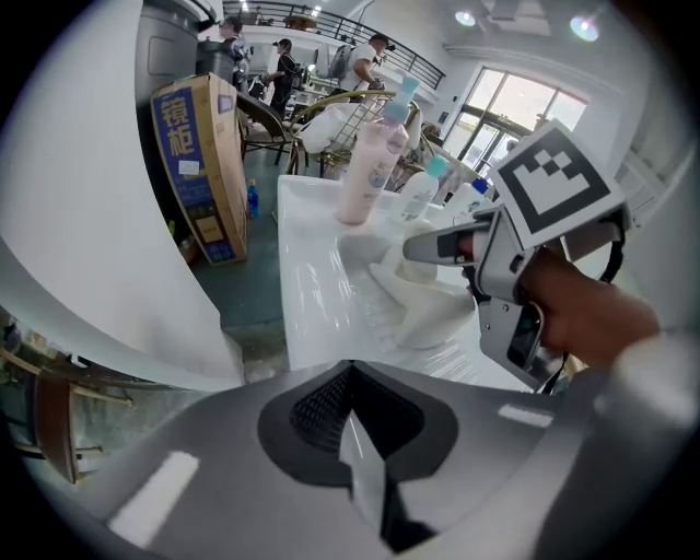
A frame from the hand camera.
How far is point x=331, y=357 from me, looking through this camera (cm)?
approx. 11.1 cm
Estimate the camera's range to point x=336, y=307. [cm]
approx. 14.0 cm
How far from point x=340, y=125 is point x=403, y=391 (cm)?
approx. 69.0 cm
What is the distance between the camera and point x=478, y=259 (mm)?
approx. 110 mm
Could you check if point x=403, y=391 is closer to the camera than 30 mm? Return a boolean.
false
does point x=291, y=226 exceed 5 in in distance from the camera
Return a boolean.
true
